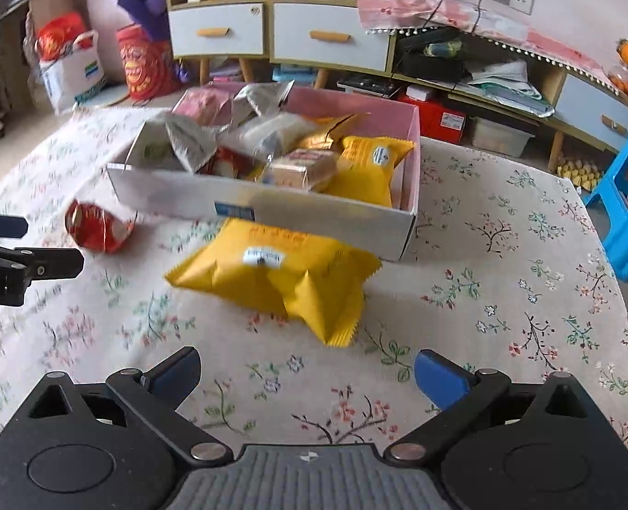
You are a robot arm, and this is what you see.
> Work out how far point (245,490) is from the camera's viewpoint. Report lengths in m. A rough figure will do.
0.04 meters
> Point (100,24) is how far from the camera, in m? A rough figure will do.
1.16 meters
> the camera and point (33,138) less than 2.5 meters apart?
yep
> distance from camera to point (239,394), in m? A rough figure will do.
0.17 meters
